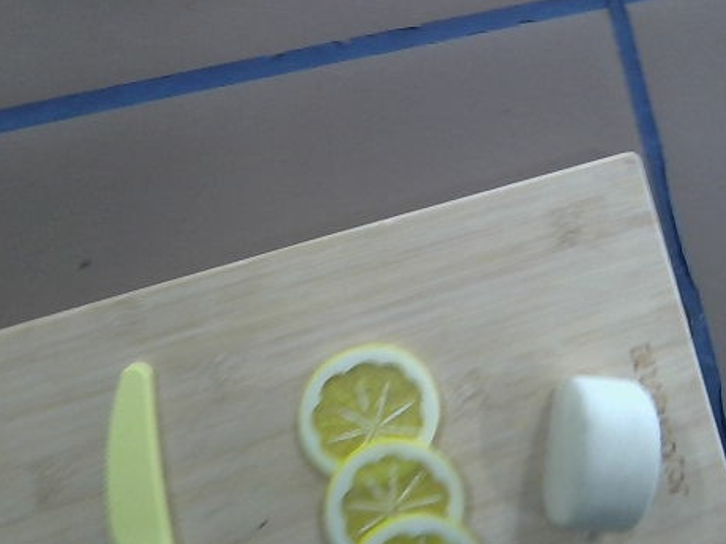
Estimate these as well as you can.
* **camera proximity pixel (202, 480) vs pixel (581, 169):** Pixel (202, 480)
* **camera range to pixel (625, 134):** 313 millimeters
* **range to pixel (270, 123):** 294 millimeters
* **pixel (625, 134) → pixel (270, 123) length:** 150 millimeters
